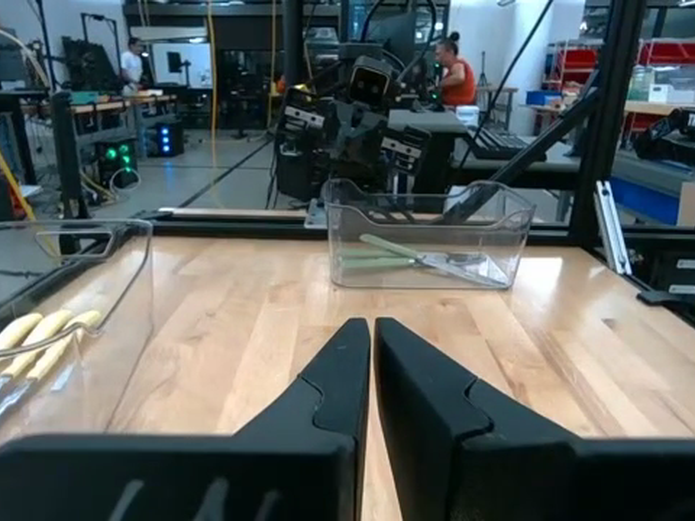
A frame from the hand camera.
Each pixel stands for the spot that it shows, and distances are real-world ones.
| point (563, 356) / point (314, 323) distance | 24.8 centimeters |
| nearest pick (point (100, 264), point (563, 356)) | Point (563, 356) |
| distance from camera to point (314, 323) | 50.4 centimeters |
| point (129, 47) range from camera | 415.4 centimeters |
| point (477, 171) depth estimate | 113.1 centimeters |
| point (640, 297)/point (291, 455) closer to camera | Point (291, 455) |
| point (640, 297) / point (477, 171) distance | 60.3 centimeters |
